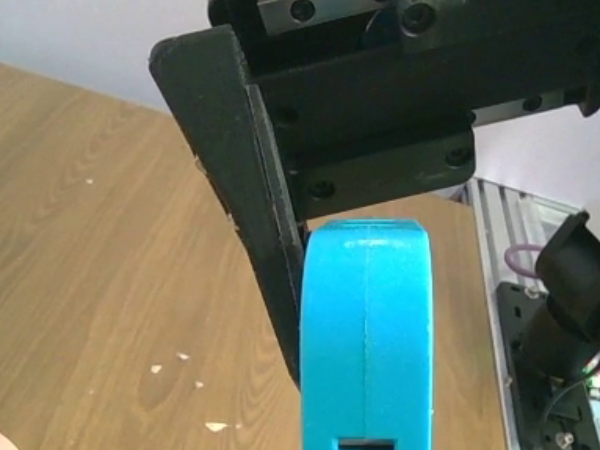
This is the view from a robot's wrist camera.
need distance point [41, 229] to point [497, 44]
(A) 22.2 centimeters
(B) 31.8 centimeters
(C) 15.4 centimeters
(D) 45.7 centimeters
(D) 45.7 centimeters
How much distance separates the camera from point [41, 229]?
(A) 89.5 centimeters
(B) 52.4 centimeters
(B) 52.4 centimeters
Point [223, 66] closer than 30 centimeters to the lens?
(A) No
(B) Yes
(B) Yes
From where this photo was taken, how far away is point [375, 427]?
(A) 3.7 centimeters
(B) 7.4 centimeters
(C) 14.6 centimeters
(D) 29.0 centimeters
(B) 7.4 centimeters
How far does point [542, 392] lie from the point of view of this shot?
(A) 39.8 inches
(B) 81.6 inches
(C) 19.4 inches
(C) 19.4 inches
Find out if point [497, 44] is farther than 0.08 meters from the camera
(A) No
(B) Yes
(B) Yes
